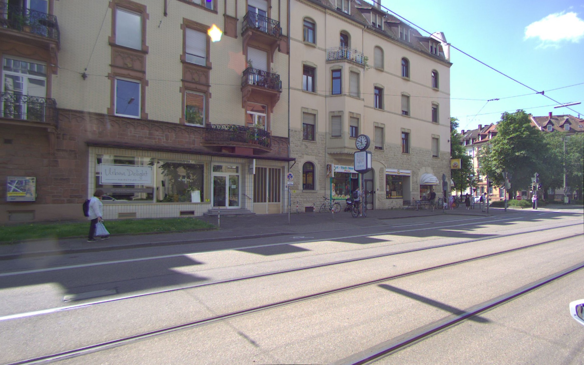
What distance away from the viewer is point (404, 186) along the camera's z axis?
95.2ft

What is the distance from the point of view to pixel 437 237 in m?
10.4

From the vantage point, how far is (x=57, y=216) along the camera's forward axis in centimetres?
1376

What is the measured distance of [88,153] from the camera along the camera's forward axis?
14444 mm

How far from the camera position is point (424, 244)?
8.74 m

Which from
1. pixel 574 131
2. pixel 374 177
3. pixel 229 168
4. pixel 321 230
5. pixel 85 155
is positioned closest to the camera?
pixel 321 230

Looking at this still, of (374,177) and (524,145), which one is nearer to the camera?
(374,177)

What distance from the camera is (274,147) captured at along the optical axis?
20390 millimetres

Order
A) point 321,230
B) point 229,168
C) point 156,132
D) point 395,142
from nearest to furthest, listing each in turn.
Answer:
point 321,230 < point 156,132 < point 229,168 < point 395,142

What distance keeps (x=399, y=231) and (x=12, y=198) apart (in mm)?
16348

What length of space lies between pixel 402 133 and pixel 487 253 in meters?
23.4

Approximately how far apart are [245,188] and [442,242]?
12622 mm

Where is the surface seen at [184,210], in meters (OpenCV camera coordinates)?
(-6.22, 1.39, 16.95)

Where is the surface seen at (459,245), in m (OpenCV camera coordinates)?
(4.70, 1.66, 8.52)

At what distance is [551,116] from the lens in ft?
245

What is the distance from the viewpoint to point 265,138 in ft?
65.9

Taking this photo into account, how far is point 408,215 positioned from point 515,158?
3173cm

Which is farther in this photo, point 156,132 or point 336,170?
point 336,170

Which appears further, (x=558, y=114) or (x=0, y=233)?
(x=558, y=114)

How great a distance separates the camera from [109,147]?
14978mm

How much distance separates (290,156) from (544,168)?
43.9 meters

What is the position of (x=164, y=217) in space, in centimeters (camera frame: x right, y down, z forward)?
(-586, 143, 1357)

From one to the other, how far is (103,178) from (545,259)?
1716 centimetres
